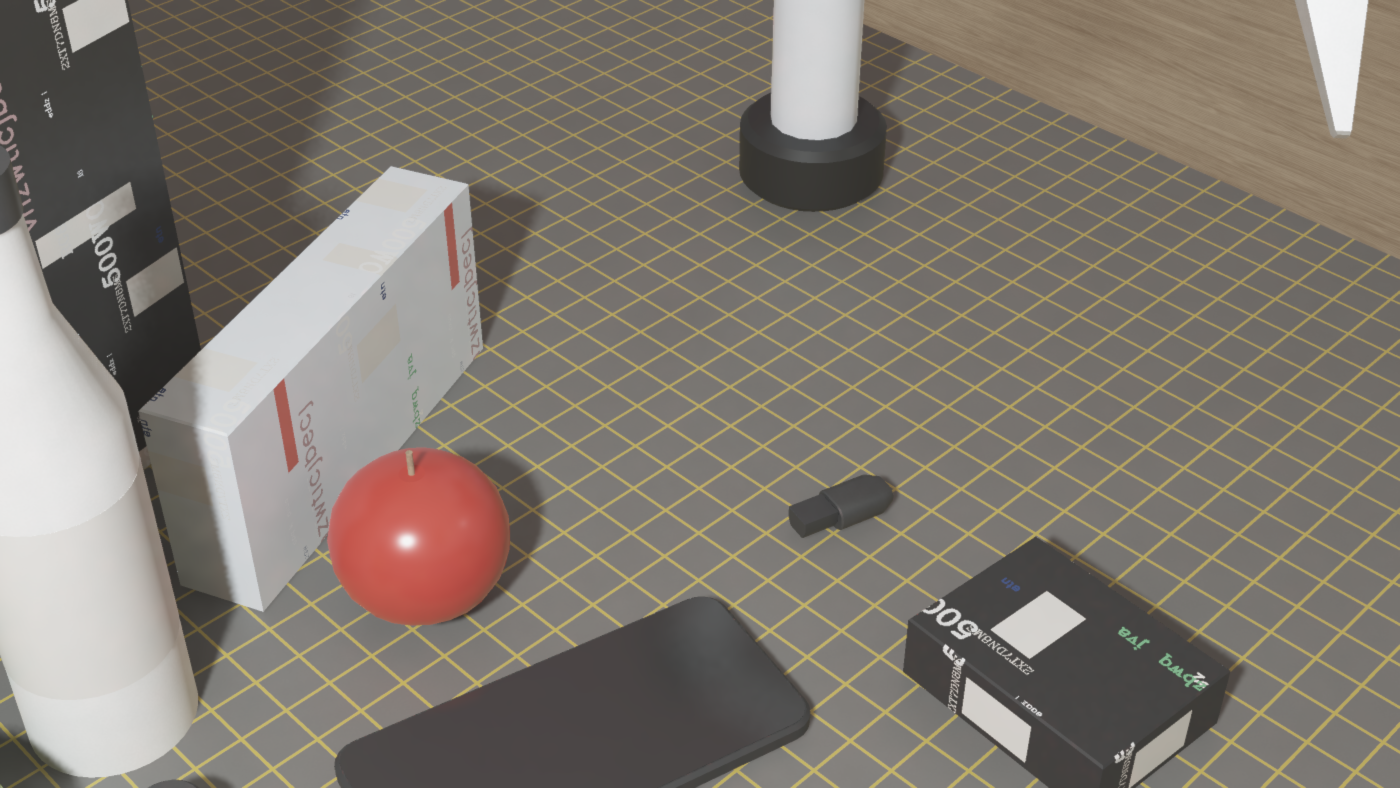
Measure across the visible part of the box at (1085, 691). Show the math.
Actual size ≈ 9.8 cm
Opposite edges: (946, 595), (1176, 754)
Apparent size = sqrt((1176 - 946)^2 + (754 - 595)^2) = 280 px
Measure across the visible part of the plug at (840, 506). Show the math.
Actual size ≈ 4.5 cm
Opposite edges: (791, 525), (890, 487)
Apparent size = sqrt((890 - 791)^2 + (525 - 487)^2) = 106 px
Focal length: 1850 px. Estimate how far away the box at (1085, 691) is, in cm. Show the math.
Depth = focal length * actual size / apparent size = 1850 * 9.8 / 280 = 64.8 cm
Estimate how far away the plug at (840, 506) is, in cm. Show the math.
Depth = focal length * actual size / apparent size = 1850 * 4.5 / 106 = 78.5 cm
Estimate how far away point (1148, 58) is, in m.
2.98
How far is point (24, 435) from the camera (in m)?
0.56
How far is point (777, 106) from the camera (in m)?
0.92
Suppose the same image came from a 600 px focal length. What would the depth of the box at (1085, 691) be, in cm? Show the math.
Depth = focal length * actual size / apparent size = 600 * 9.8 / 280 = 21.0 cm
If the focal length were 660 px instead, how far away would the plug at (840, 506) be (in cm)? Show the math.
Depth = focal length * actual size / apparent size = 660 * 4.5 / 106 = 28.0 cm
